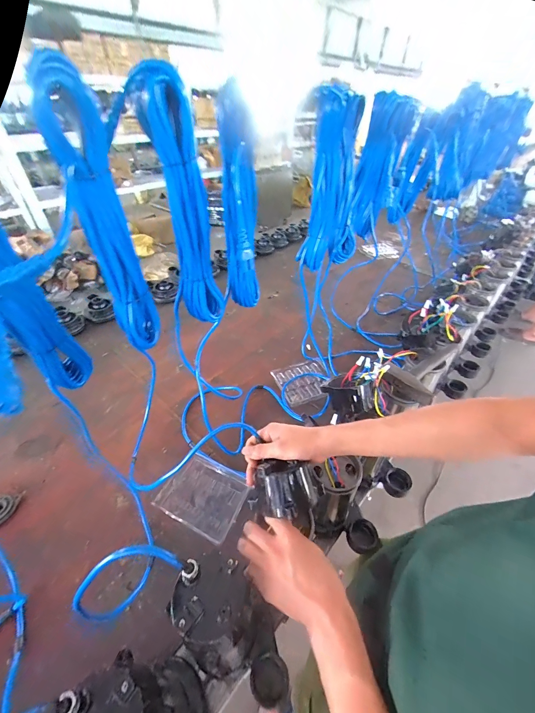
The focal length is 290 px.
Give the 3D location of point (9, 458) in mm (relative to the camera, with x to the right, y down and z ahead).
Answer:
(-632, 250, 708)

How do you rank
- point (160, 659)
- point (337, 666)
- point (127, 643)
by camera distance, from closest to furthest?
point (337, 666), point (160, 659), point (127, 643)

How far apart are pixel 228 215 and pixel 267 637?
0.68 metres

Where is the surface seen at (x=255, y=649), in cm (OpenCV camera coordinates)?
(-1.8, 44.6, 44.0)

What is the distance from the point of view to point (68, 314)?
1.07 m

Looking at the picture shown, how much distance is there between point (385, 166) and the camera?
0.80 meters

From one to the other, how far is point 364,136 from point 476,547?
93.3 cm

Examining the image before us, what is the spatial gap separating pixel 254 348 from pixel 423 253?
1.29 meters

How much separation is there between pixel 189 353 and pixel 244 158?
30.06 inches

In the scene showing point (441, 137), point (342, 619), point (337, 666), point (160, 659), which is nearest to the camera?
point (337, 666)

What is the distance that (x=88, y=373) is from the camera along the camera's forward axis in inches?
17.88

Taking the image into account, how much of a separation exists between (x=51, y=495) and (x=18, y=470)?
11.7 centimetres

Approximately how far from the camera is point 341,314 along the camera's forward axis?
1293 millimetres

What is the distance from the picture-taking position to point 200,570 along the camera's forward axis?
0.35 m

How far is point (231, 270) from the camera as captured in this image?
0.55 metres

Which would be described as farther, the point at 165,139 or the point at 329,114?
the point at 329,114

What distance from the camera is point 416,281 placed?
144.9cm

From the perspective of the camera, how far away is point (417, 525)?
1047mm

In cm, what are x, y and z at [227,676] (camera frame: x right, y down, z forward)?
(-5.9, 47.3, 42.7)

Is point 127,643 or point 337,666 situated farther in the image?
point 127,643

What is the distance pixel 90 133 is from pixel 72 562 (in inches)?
27.40

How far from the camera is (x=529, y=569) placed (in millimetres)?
250

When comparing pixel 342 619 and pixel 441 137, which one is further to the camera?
pixel 441 137
